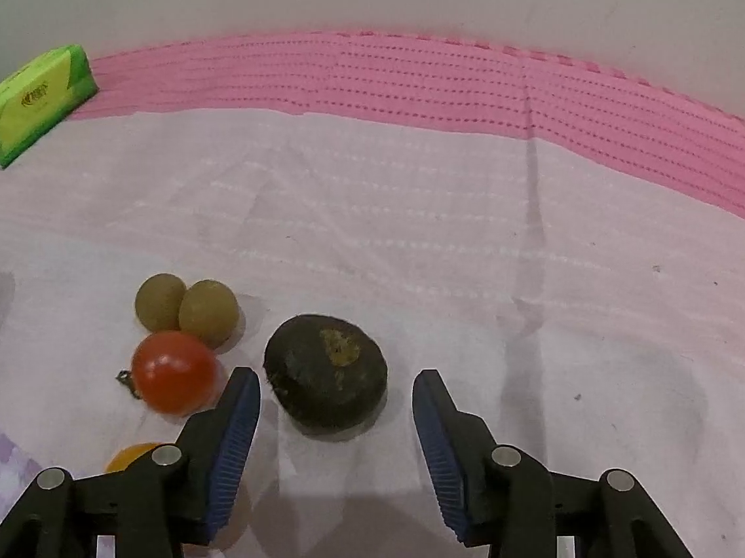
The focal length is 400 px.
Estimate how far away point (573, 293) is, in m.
0.15
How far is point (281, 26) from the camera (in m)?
0.34
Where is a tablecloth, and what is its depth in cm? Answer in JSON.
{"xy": [463, 257], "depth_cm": 16.8}
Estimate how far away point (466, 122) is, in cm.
22.8
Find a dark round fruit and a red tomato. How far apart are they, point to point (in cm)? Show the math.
Dark round fruit: at (325, 375), depth ≈ 11.6 cm
Red tomato: at (175, 372), depth ≈ 12.5 cm
Offset in the image plane ≈ 5.0 cm
Depth offset = 12.5 - 11.6 = 0.9 cm
Distance = sqrt(offset in the image plane^2 + depth offset^2) = sqrt(5.0^2 + 0.9^2) = 5.1 cm
